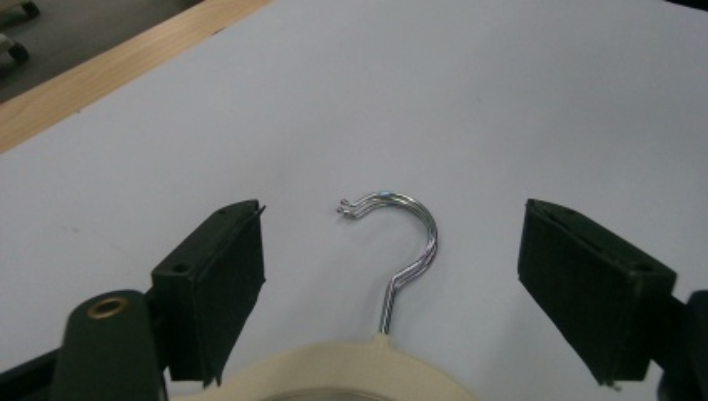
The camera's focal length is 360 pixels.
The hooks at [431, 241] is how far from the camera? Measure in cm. about 19.1cm
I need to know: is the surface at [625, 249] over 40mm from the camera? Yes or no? yes
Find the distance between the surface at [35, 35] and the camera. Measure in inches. about 56.7in
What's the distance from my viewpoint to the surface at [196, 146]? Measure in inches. about 9.3in
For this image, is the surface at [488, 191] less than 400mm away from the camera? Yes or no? yes
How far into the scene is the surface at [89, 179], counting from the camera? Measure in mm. about 224mm
